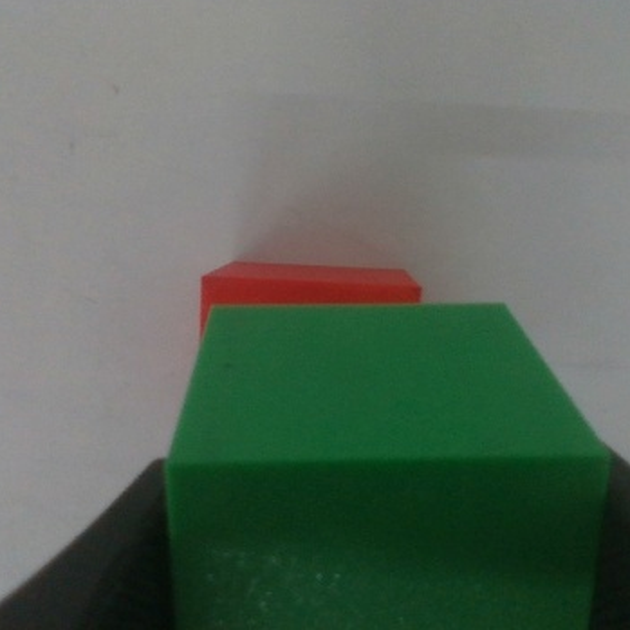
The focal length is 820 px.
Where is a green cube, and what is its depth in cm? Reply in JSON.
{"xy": [389, 457], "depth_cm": 9.8}
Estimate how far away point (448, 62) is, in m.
0.230
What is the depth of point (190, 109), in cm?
22.9
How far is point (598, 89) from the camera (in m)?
0.232
